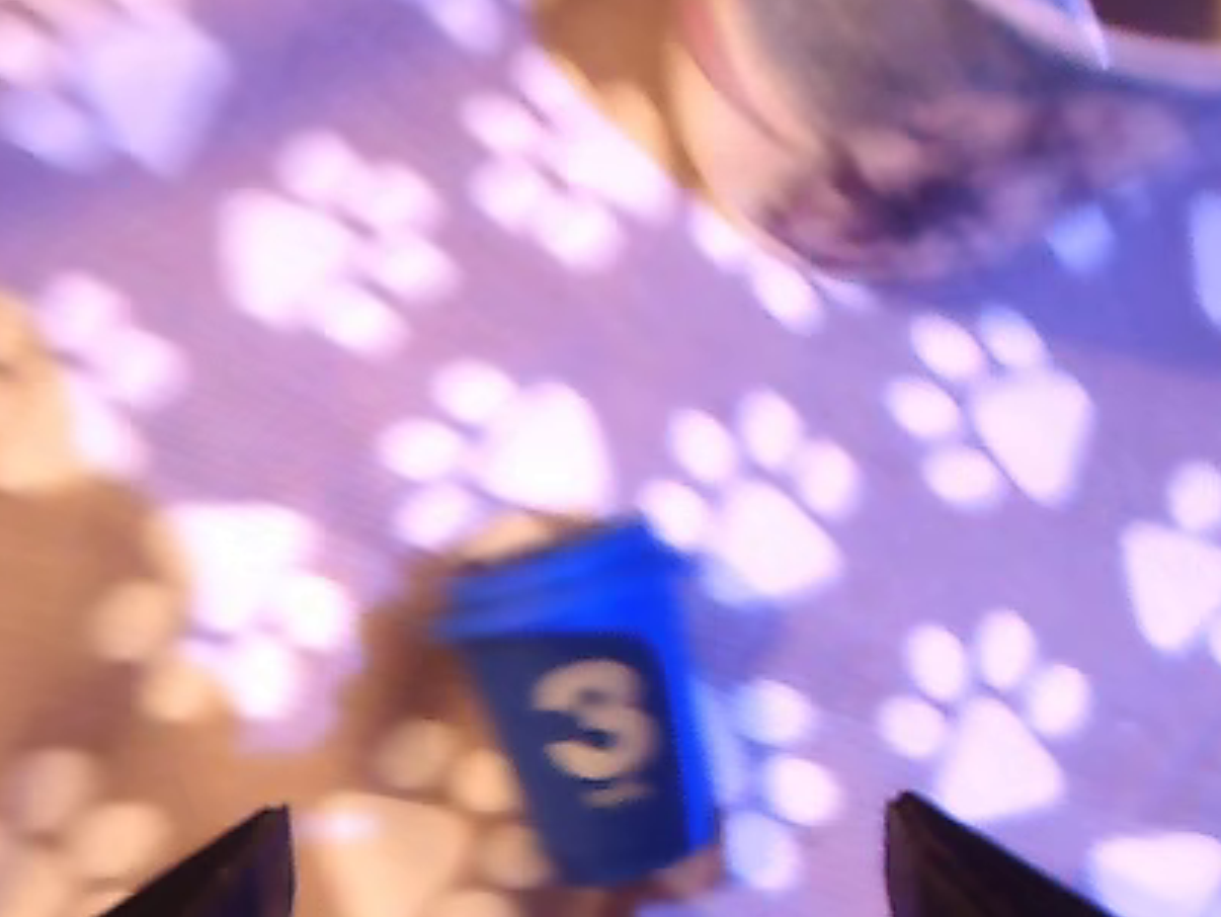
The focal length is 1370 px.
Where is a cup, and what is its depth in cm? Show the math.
Location: (569, 633)
Edges: (546, 548), (651, 871)
Apparent size = sqrt((651 - 546)^2 + (871 - 548)^2) = 340 px
Real size ≈ 4.3 cm
Distance from the camera = focal length * real size / apparent size = 1370 * 4.3 / 340 = 17.3 cm
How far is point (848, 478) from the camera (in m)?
0.211
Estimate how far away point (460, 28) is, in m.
0.215
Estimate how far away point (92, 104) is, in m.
0.199
